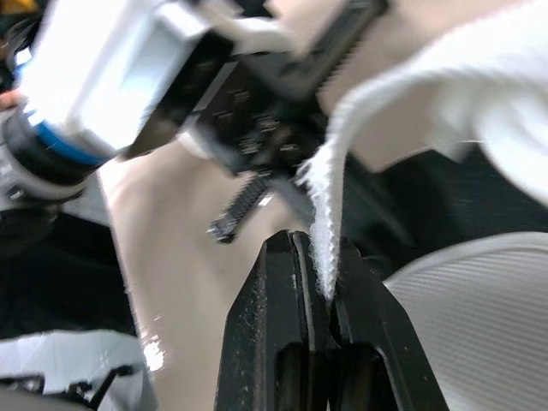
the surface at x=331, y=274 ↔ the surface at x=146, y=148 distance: 67mm
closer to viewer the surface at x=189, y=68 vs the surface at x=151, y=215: The surface at x=189, y=68
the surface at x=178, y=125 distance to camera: 105mm
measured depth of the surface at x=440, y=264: 127mm
